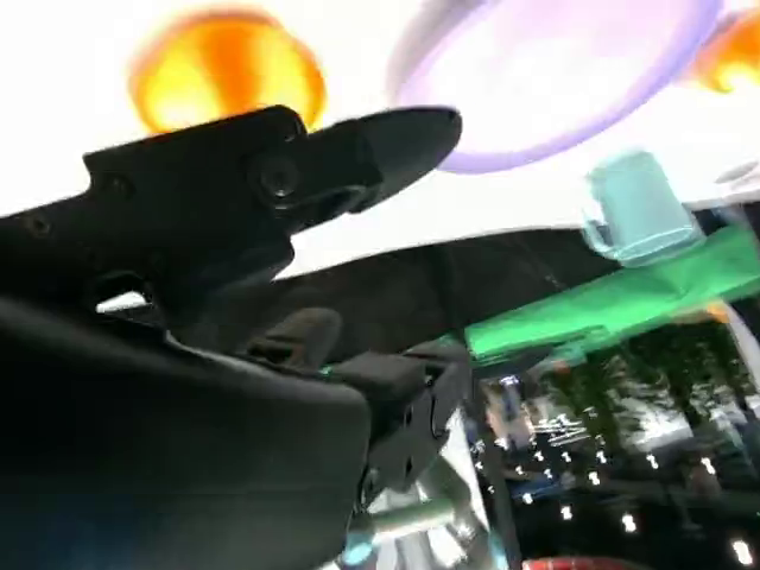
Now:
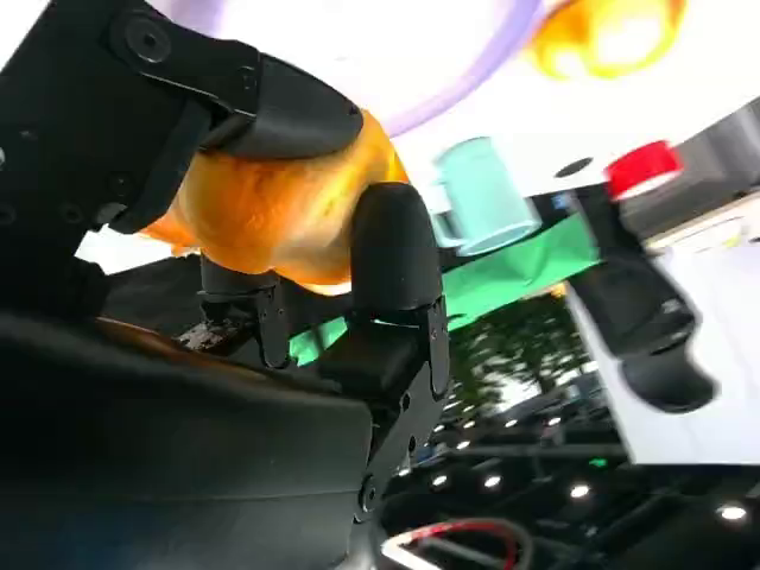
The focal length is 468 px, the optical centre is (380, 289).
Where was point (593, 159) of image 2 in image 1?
[756, 165]
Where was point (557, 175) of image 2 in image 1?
[718, 180]
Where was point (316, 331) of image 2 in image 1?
[460, 334]
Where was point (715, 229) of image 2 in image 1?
out of view
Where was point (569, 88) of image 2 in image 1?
[735, 95]
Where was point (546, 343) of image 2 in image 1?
[697, 369]
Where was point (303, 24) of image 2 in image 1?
[496, 68]
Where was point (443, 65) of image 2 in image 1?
[608, 88]
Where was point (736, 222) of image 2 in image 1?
out of view
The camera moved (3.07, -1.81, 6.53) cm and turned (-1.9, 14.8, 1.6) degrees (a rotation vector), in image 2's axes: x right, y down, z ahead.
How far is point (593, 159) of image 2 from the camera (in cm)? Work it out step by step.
In image 1: (756, 165)
Lens distortion: small
Without the rotation = (756, 165) rotated by (1.9, -14.8, -1.6) degrees = (587, 160)
Parallax in x = 587 − 593 = -6 px, too small to triangulate
Depth ≈ 63.6 cm
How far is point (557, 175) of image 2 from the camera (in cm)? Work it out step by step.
In image 1: (718, 180)
Lens distortion: small
Without the rotation = (718, 180) rotated by (1.9, -14.8, -1.6) degrees = (559, 172)
Parallax in y = 172 − 175 = -3 px, too small to triangulate
Depth ≈ 64.8 cm
